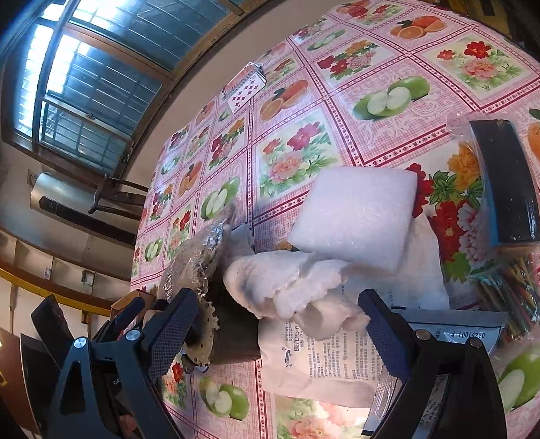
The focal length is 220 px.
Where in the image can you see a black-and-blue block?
[508,185]

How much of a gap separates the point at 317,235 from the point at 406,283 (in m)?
0.07

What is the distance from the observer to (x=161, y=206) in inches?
18.76

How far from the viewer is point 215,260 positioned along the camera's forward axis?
0.15 metres

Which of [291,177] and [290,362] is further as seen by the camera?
[291,177]

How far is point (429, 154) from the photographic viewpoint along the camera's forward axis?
0.398 feet

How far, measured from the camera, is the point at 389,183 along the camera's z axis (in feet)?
0.41

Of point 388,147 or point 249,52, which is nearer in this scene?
point 388,147

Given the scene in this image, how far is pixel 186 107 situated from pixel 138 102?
52.8 cm

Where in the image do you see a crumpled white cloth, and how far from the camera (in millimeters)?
(292, 287), 96 millimeters

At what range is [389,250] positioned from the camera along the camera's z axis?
0.11m

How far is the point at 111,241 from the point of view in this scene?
5.530 feet

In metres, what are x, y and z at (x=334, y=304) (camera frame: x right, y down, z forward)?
(0.026, 0.035, 0.080)

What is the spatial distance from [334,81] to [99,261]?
2.38 metres

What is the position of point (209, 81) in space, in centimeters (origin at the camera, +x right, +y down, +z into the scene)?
(-37.6, -84.8, 108.0)

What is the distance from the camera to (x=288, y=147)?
0.768ft

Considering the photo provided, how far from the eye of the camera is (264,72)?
1.272 feet

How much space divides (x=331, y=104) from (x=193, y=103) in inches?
51.24

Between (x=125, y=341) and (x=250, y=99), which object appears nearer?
(x=125, y=341)
